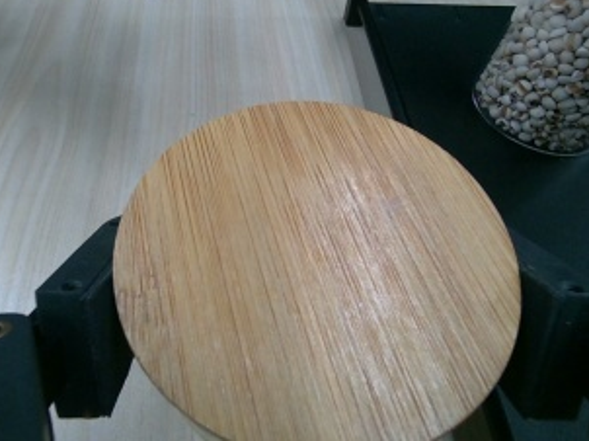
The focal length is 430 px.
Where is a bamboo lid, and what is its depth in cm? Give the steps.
Location: (316, 266)
Edge pixels: (114, 271), (517, 271)
Size in the image = 517 − 114 = 403 px
True size ≈ 7.2 cm
Distance from the camera = focal length × true size ÷ size in the image = 430 × 7.2 ÷ 403 = 7.7 cm
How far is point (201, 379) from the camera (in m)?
0.064
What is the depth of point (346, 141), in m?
0.092
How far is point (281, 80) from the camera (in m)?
0.319
